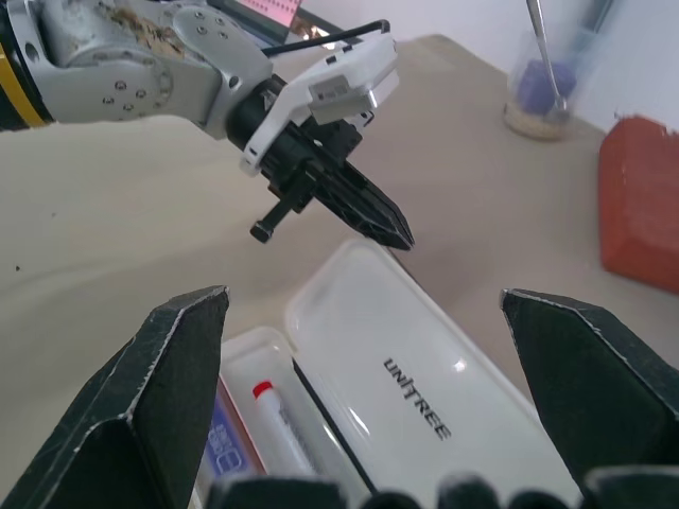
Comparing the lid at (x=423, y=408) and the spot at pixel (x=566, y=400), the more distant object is the lid at (x=423, y=408).
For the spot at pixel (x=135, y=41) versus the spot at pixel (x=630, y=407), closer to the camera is the spot at pixel (x=630, y=407).
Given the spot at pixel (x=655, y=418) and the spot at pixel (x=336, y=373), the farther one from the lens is the spot at pixel (x=336, y=373).
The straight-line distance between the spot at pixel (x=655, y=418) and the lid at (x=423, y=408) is 0.187 meters.
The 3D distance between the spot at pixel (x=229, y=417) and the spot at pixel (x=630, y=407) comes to 0.238 meters.
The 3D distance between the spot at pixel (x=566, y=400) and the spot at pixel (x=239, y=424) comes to 0.219 meters.
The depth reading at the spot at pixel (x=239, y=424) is 0.256 meters.
